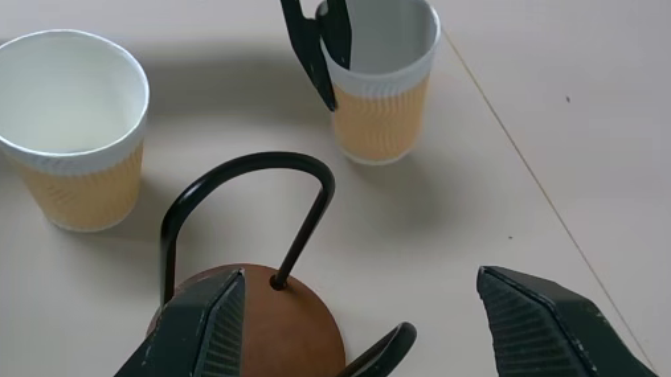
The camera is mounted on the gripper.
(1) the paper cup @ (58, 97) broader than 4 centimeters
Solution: yes
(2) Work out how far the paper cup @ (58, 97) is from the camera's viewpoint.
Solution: I'd estimate 27.7 centimeters.
